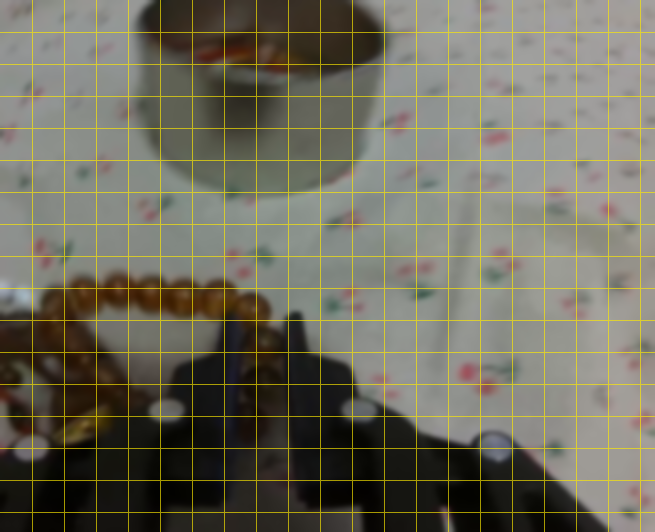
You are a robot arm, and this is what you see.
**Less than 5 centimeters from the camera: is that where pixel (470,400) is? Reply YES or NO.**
NO.

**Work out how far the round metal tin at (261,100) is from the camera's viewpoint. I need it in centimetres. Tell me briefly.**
I'd say 12.5 centimeters.

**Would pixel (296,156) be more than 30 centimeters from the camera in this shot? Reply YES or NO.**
NO.

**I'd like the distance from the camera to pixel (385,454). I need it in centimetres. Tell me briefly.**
I'd estimate 7.0 centimeters.

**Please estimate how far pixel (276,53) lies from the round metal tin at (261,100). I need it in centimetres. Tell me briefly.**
Estimated: 8.3 centimeters.

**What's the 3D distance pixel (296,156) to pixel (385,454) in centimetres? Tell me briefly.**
Approximately 10.7 centimeters.

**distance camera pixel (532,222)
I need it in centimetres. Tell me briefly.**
I'd estimate 15.3 centimeters.

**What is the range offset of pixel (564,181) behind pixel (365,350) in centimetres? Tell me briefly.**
By about 3.6 centimeters.

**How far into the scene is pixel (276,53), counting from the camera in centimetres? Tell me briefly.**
19.1 centimeters.

